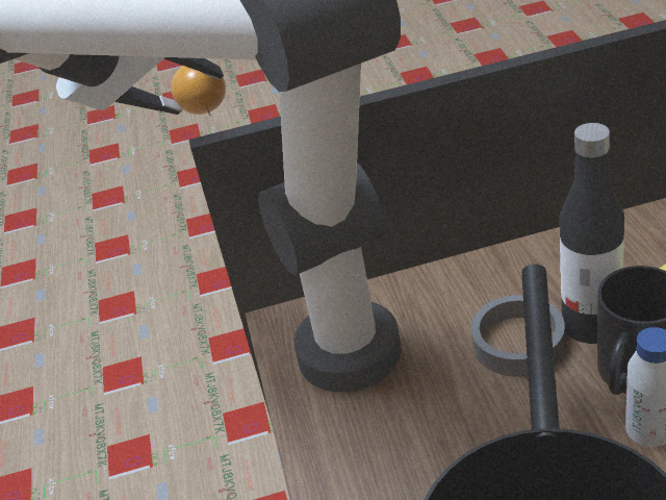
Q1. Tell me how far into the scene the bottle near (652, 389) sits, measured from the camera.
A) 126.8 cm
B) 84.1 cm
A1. B)

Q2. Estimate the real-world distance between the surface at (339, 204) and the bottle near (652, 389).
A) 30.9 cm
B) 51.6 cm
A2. A)

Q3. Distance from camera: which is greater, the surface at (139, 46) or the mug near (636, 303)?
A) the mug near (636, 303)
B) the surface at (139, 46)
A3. A)

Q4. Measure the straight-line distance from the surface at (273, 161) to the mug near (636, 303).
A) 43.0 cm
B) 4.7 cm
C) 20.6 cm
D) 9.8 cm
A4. A)

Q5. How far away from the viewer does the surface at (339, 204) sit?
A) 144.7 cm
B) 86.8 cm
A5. B)

